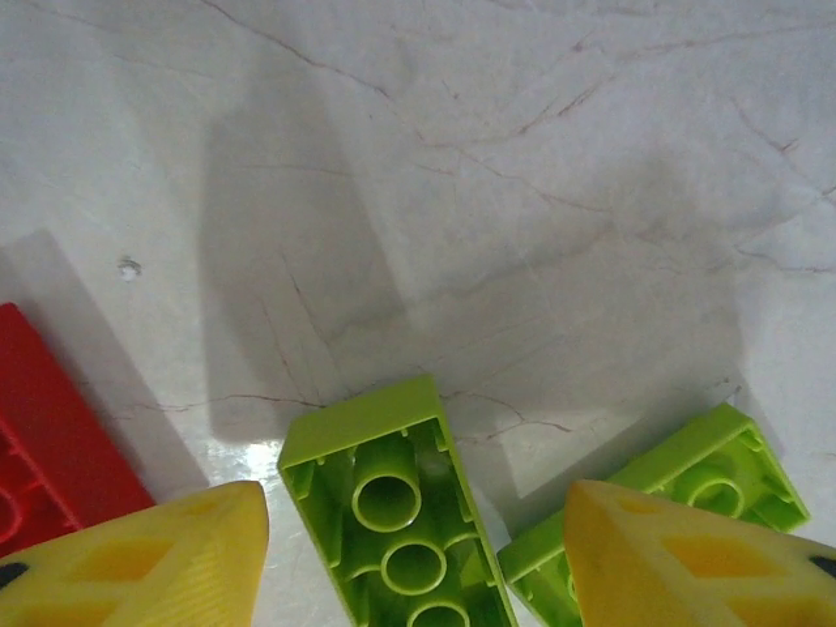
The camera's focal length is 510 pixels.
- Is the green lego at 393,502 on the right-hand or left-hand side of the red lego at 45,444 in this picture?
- Right.
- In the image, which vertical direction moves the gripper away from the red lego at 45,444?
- Down.
